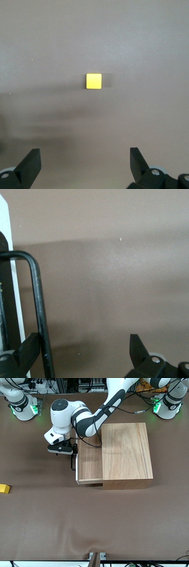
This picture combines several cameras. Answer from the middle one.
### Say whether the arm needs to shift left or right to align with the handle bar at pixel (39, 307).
My answer: left.

